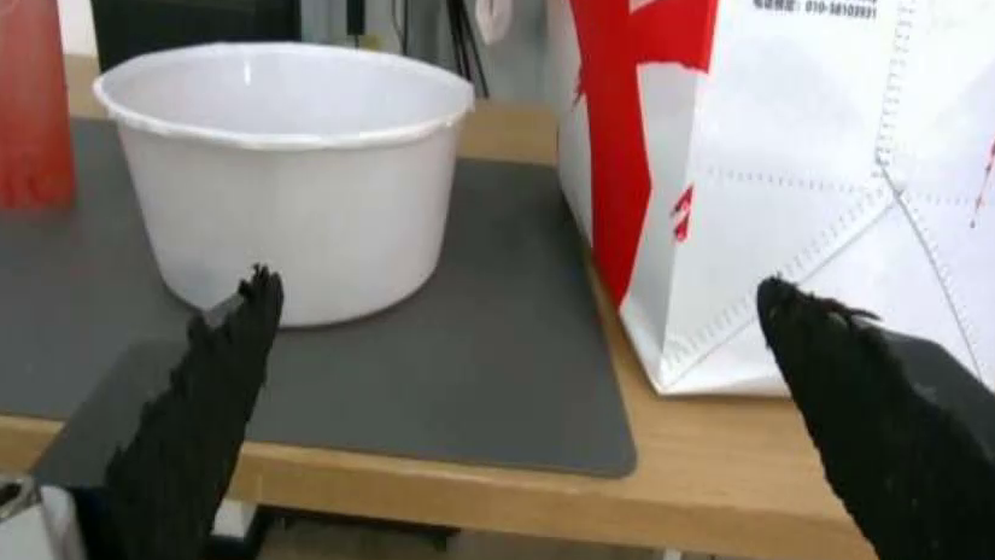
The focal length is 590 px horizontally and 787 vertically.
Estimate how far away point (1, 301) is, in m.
0.341
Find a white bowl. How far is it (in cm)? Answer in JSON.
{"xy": [292, 158], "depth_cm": 29.3}
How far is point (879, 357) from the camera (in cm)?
9.2
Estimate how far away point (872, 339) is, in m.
0.094
